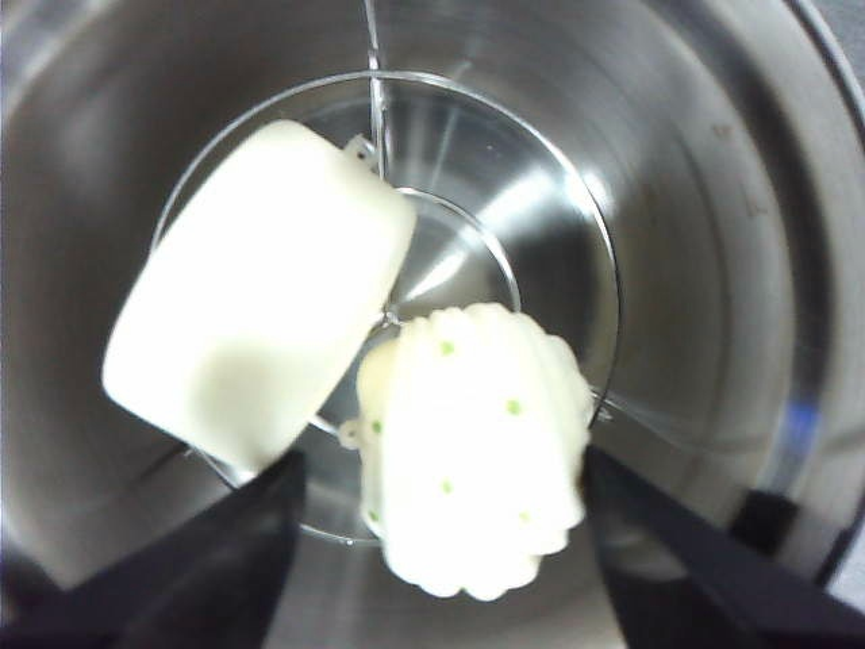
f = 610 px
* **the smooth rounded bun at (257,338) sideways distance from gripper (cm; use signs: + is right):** -3.2
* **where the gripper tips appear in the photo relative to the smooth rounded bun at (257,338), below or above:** below
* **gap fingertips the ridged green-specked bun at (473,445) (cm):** 1.6
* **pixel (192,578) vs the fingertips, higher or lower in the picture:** lower
